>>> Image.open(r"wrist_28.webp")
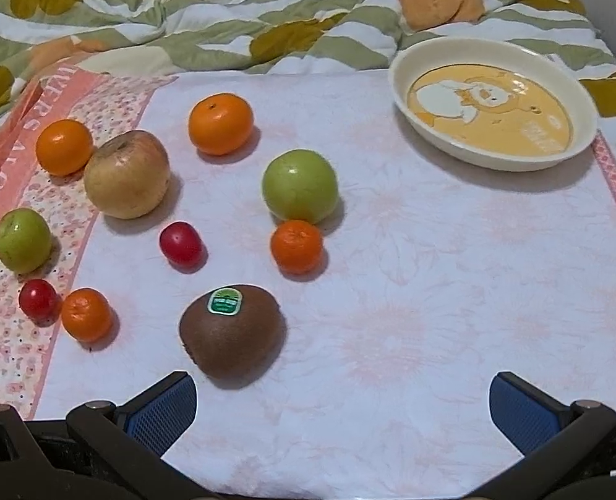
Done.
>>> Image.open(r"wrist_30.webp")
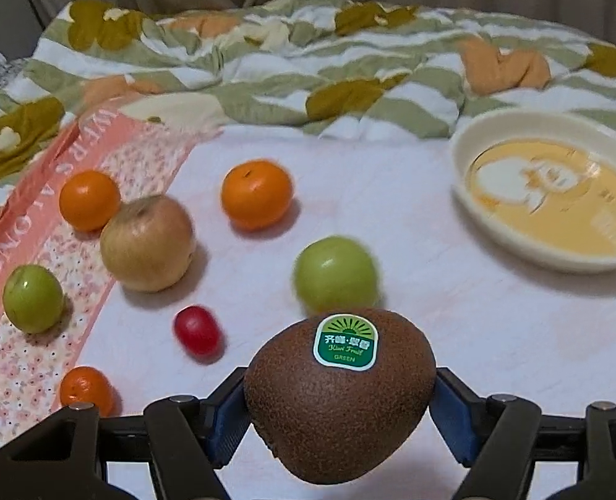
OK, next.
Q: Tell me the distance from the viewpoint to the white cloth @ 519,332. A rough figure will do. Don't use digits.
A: Twenty-eight centimetres.
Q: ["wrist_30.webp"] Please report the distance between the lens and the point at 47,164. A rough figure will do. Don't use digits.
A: Forty-seven centimetres.
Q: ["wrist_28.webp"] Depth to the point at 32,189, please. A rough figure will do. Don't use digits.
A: Forty-one centimetres.
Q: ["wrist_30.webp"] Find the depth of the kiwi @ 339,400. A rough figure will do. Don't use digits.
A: Eleven centimetres.
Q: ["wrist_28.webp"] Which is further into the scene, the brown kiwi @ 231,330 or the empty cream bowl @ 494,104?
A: The empty cream bowl.
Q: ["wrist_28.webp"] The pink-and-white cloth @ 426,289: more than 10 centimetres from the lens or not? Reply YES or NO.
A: YES.
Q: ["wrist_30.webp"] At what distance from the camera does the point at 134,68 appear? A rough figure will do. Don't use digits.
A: One hundred one centimetres.
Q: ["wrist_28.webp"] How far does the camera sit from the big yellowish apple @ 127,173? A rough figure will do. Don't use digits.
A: Thirty-three centimetres.
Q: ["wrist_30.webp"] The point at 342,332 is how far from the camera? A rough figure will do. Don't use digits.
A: Twelve centimetres.
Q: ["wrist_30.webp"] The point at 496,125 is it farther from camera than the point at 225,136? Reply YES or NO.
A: NO.
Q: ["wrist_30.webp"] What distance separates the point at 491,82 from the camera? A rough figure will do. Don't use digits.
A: Eighty-three centimetres.
